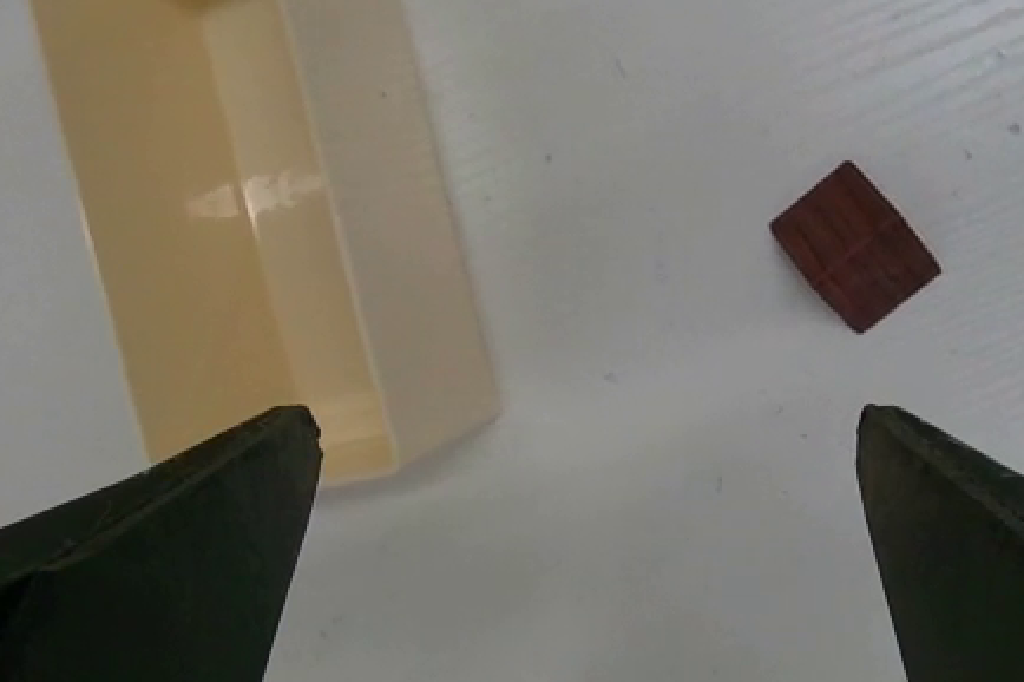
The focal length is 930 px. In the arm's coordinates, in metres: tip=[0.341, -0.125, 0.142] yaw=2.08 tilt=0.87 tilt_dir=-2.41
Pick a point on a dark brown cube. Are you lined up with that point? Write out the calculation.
Dark brown cube: pixel (852, 246)
Where the gripper would land, going straight down: (706, 358)
Error right in the image ~ 0.042 m
Error up in the image ~ 0.032 m
Image right, in the arm's axes = (cos(yaw), sin(yaw)) = (cos(2.08), sin(2.08)) = (-0.487, 0.873)
Image up, in the arm's axes = (-sin(yaw), cos(yaw)) = (-0.873, -0.487)
Move = error right * image right + error up * image up = 0.042 * (-0.487, 0.873) + 0.032 * (-0.873, -0.487) = (-0.048, 0.021) m
Goal = tip + move = (0.341, -0.125) + (-0.048, 0.021) = (0.293, -0.104) m
Distance to move = sqrt((-0.048)**2 + 0.021**2) = 0.052 m
Lined up (within 0.02 m)? 0.052 >= 0.02, so no
